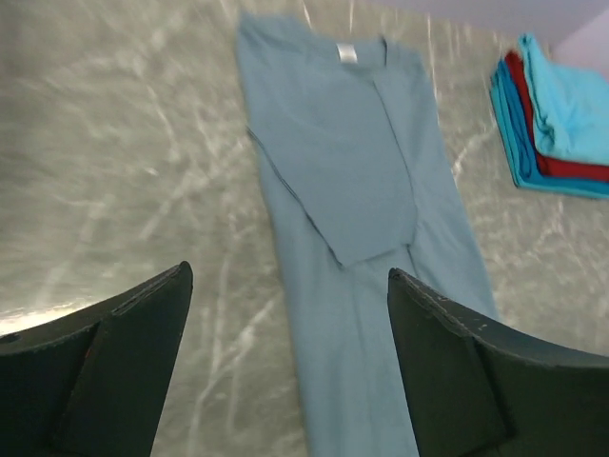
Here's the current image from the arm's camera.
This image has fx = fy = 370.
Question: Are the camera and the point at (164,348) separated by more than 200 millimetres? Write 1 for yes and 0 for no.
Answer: 0

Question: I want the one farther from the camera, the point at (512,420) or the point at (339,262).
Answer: point at (339,262)

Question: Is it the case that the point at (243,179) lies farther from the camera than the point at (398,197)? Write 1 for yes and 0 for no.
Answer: 0

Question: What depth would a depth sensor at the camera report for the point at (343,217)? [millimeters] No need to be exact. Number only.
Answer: 422

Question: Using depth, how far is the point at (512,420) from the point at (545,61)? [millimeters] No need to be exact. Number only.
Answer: 695

